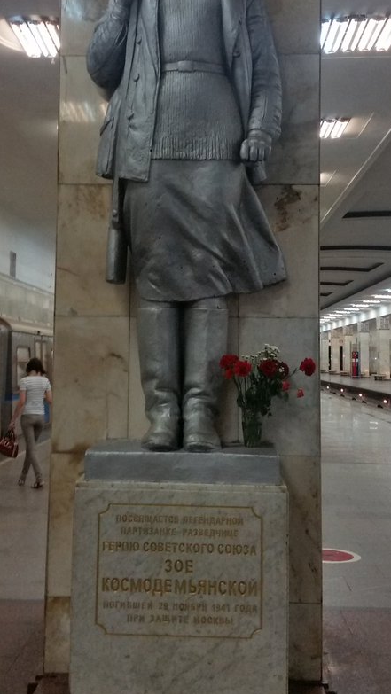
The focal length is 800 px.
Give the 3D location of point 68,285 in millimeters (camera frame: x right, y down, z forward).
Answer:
(-627, -304, 3949)

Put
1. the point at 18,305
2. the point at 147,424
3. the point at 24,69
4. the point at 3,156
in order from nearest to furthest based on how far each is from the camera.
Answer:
the point at 147,424
the point at 24,69
the point at 3,156
the point at 18,305

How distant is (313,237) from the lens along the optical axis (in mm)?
3907

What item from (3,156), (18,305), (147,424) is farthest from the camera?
(18,305)

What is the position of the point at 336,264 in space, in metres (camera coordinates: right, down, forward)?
(5.34, -3.13, 30.30)

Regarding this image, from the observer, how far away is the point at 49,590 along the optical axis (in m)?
3.87

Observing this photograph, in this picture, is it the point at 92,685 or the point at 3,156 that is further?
the point at 3,156

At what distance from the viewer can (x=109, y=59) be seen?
368 cm

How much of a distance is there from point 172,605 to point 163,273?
1408mm

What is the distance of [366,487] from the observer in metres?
10.4

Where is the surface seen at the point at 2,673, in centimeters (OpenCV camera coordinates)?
(-96, 162, 412)

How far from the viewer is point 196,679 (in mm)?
3304

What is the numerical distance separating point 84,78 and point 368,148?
10549 mm

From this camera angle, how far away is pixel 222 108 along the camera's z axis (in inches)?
142

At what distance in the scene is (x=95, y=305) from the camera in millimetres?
3954

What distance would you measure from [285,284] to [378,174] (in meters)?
12.4

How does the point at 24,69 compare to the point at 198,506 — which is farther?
the point at 24,69

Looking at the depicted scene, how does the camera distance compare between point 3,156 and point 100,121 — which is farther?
point 3,156

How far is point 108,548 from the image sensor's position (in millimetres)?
3328

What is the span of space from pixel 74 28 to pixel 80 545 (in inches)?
97.7

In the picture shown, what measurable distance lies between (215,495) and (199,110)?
5.56 ft

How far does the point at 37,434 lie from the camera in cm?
1117

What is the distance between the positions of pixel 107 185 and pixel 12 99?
8.03 meters
